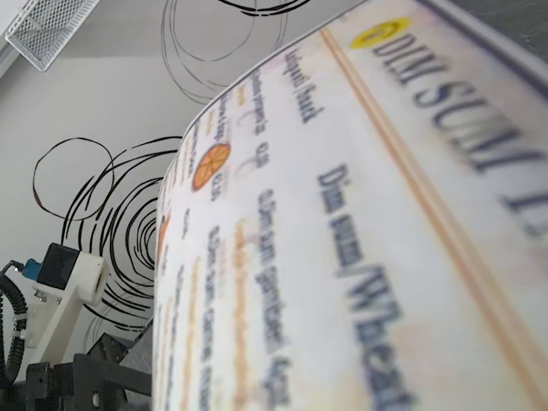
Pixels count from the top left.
Quick one: point (393, 64) or point (460, 176), which is farther out from the camera? point (393, 64)
Using depth, how far is point (495, 151) from point (257, 335)? Round it. Spell it out. four centimetres
does point (164, 378) sit closer to the lens than point (60, 88) does yes
need distance point (60, 88) to point (184, 184)
Round it. Spell it out. fifty-one centimetres
